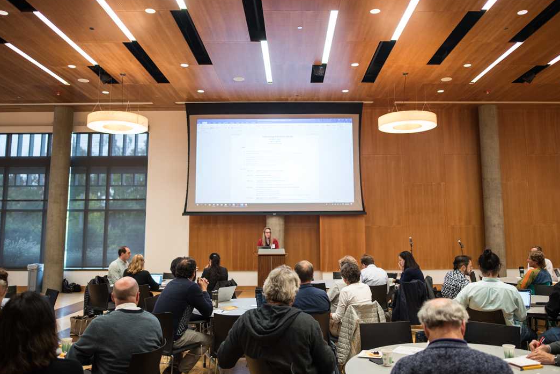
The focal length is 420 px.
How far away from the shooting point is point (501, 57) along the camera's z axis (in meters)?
8.27

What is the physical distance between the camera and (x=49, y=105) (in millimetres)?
11294

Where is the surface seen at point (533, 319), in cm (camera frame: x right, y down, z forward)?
(369, 193, 616)

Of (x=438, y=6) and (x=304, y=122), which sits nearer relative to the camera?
(x=438, y=6)

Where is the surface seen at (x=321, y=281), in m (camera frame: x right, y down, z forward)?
(0.67, 1.52, 6.77)

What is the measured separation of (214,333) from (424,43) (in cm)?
619

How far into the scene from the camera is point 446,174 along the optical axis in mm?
11509

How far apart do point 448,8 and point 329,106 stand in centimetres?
477

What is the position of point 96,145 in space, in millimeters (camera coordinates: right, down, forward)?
(-5203, -1177, 11870)

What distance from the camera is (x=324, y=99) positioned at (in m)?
10.8

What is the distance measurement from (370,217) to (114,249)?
7.08 metres

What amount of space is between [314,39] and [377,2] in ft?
4.71

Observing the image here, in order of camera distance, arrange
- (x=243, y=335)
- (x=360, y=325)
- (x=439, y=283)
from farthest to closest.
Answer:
(x=439, y=283) > (x=360, y=325) > (x=243, y=335)

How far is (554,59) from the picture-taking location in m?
8.38

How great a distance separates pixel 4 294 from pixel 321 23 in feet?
18.5

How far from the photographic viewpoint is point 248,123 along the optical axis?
35.6 feet

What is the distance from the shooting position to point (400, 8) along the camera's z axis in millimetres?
6316

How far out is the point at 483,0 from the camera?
6165 millimetres

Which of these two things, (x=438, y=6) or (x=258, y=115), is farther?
(x=258, y=115)

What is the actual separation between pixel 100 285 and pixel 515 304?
5.42 metres

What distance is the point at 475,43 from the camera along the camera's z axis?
7546mm

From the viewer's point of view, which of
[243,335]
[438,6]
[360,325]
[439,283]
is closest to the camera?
[243,335]
